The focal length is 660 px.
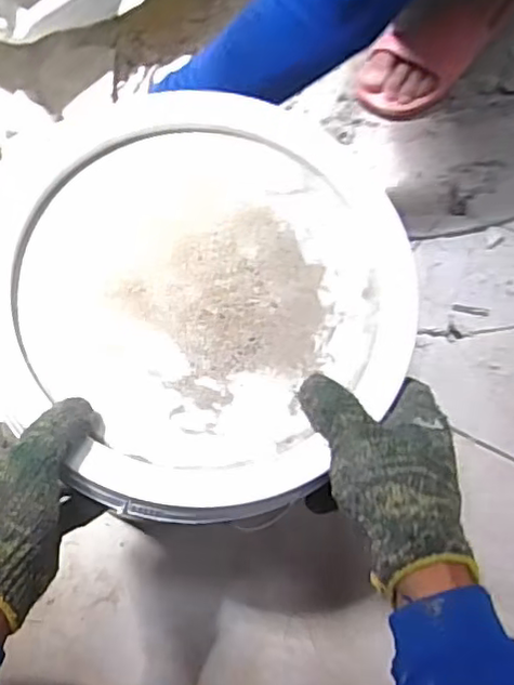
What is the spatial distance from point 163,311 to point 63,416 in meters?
0.12

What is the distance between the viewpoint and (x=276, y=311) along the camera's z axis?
494 mm

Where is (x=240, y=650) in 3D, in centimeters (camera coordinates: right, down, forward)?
(-1.6, 34.5, 69.6)

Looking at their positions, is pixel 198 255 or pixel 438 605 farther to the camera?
pixel 198 255

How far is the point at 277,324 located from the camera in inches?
19.30

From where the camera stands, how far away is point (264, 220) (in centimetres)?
51.9

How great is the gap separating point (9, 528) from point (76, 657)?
0.38 metres

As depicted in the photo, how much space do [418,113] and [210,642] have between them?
0.76m

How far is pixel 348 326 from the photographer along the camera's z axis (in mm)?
498

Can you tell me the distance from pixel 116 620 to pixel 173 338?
384mm

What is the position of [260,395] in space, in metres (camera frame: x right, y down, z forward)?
(-0.001, 0.040, 0.467)

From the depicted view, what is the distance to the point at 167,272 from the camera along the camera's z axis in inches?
19.17

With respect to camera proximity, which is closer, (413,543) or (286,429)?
(413,543)

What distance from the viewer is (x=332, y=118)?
101.9 centimetres

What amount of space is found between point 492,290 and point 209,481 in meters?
0.59

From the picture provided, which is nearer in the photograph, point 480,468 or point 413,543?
point 413,543

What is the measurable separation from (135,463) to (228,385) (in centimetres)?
8.6

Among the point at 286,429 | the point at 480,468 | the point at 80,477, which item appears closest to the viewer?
the point at 80,477

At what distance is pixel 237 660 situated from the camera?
0.69 m

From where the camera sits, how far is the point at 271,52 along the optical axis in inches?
26.32

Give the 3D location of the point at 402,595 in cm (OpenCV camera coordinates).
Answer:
(8.1, 14.7, 38.1)

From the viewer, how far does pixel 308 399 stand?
1.494ft

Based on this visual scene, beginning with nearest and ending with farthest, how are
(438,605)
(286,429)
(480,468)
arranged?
(438,605)
(286,429)
(480,468)
